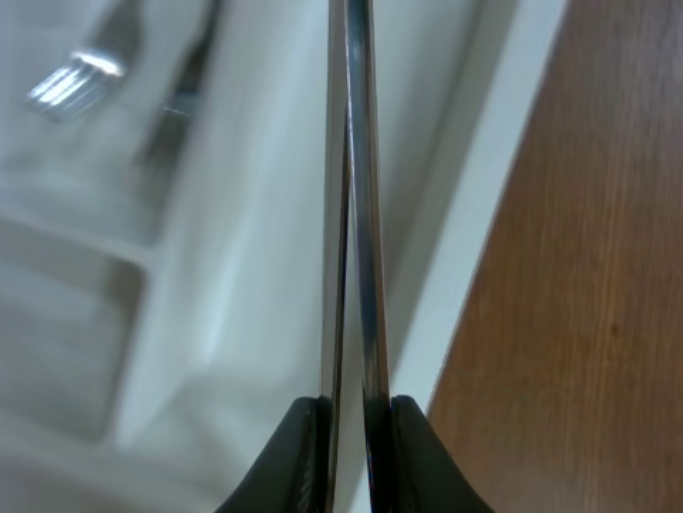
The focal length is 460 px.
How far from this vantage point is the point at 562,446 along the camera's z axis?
0.208 m

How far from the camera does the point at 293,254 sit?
21.7 centimetres

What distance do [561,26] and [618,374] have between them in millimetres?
155

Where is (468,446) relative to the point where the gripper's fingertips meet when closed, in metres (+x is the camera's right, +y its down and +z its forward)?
(0.057, 0.055, 0.118)

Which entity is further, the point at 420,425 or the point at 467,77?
the point at 467,77

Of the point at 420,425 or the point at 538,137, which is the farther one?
the point at 538,137

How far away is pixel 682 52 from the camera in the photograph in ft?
0.617

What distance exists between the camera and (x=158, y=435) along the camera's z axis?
233mm

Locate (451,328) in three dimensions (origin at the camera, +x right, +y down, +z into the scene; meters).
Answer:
(0.039, 0.025, 0.161)

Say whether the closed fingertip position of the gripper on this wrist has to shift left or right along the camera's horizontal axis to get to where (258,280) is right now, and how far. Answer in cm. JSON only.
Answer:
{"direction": "left", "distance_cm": 4.2}

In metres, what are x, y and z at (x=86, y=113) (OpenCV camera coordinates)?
(-0.121, -0.068, 0.222)

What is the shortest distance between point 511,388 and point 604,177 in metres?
0.103

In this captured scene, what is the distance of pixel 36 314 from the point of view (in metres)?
0.237

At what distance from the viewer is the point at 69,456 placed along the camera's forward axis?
24.2 centimetres

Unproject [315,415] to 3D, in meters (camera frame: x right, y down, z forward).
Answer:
(-0.005, 0.030, 0.087)

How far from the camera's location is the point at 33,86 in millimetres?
224

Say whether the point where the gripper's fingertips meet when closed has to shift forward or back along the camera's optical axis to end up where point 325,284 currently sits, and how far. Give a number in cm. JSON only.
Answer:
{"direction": "forward", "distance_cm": 12.0}

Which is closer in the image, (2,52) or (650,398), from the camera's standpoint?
(650,398)

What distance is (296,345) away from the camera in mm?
220

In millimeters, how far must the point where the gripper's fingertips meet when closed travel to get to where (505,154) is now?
105

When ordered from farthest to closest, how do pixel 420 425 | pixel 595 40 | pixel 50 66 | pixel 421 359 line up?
pixel 50 66 > pixel 595 40 > pixel 421 359 > pixel 420 425

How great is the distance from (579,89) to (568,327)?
0.105 m

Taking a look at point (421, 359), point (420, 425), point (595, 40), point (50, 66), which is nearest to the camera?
point (420, 425)

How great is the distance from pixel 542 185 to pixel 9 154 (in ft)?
0.830

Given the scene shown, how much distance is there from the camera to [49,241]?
0.233m

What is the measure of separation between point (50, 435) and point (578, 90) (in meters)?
0.306

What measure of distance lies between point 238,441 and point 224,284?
0.255 ft
